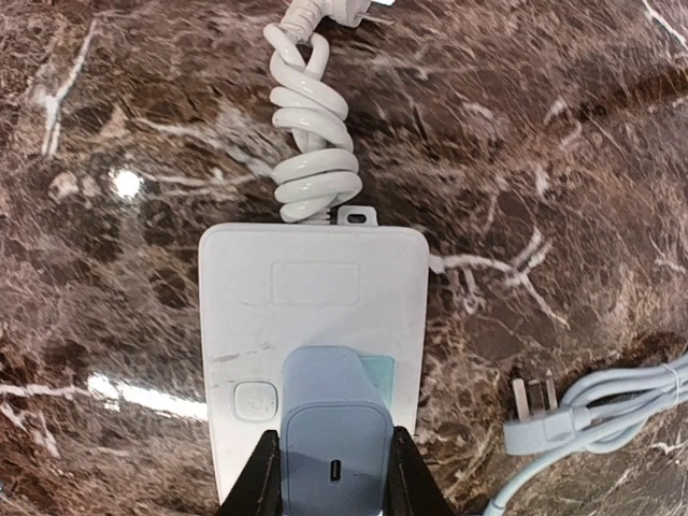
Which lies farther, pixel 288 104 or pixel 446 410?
pixel 446 410

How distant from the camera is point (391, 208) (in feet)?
0.50

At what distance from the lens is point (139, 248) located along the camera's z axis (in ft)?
0.46

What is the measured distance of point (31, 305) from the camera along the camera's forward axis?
0.440ft

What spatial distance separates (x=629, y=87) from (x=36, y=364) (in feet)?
1.22

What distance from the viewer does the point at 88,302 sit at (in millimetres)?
138

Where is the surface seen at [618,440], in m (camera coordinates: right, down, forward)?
(0.159, 0.101, 0.146)

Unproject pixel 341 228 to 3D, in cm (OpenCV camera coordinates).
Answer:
(0.2, -1.0, 12.1)

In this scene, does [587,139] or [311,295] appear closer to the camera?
[311,295]

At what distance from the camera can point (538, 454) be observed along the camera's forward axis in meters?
0.17

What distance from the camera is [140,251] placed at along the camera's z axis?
0.458ft

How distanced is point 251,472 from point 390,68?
157 mm

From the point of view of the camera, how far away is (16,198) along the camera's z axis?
0.13m

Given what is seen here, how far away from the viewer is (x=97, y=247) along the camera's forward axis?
0.450 ft

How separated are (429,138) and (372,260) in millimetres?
67

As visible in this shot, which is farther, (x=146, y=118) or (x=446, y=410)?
(x=446, y=410)

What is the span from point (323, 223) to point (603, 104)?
0.594 ft

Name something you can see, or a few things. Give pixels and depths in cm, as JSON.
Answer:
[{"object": "blue-grey plug", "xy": [335, 425], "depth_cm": 7.9}, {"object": "white power strip", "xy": [312, 280], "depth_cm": 12.0}]
